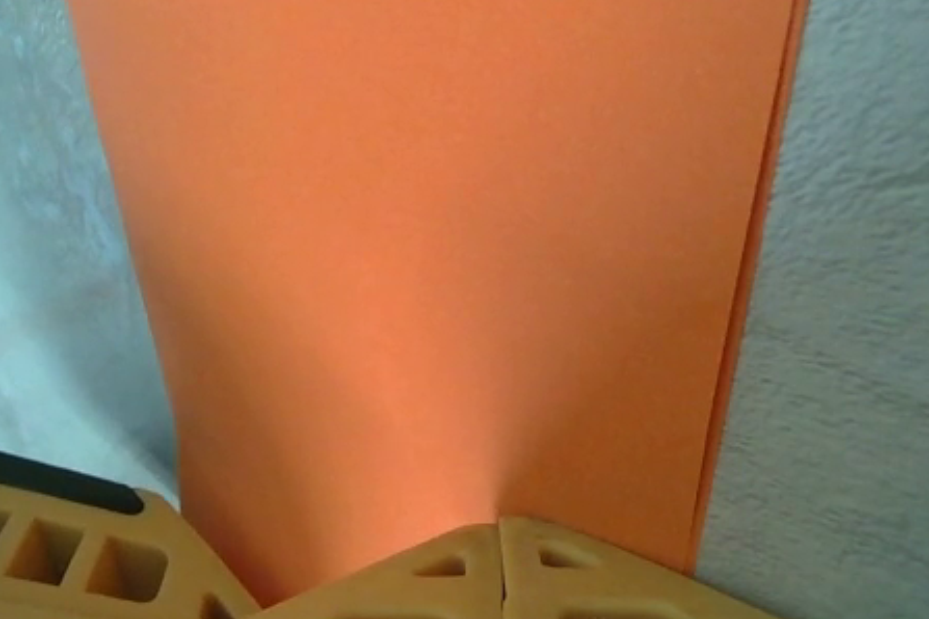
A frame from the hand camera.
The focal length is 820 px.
<question>wrist camera vertical offset from the gripper's centerline to the smooth orange paper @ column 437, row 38</question>
<answer>0.058 m up.</answer>
<question>Quick one: depth of the smooth orange paper?</question>
<answer>~0.069 m.</answer>
<question>Determine the left-right offset of the smooth orange paper from the fingertips.</question>
<answer>0.007 m left.</answer>
